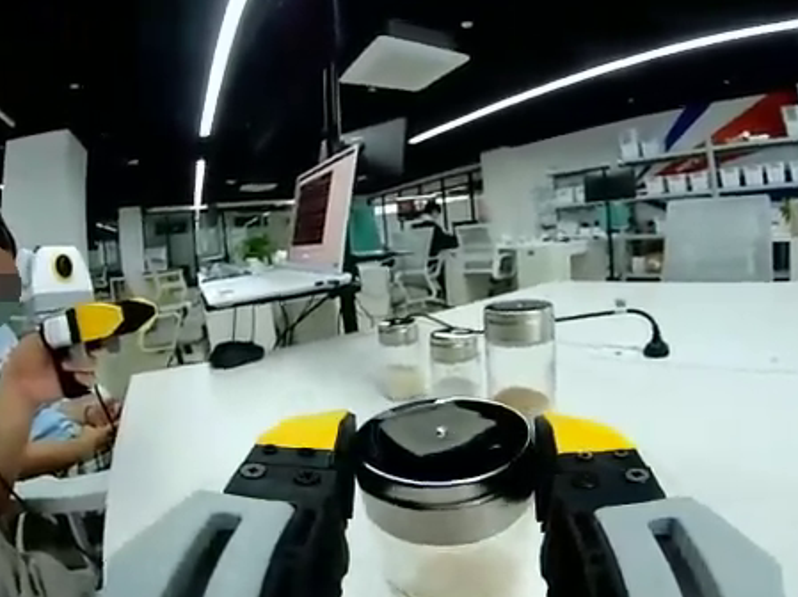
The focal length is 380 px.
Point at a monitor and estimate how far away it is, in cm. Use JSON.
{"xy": [322, 191], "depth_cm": 77.4}
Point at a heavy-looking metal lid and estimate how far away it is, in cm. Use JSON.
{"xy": [445, 466], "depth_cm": 8.6}
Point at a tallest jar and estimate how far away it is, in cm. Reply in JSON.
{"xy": [516, 324], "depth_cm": 26.4}
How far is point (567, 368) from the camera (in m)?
0.448
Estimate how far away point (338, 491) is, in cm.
6.7
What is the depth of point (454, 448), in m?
0.094
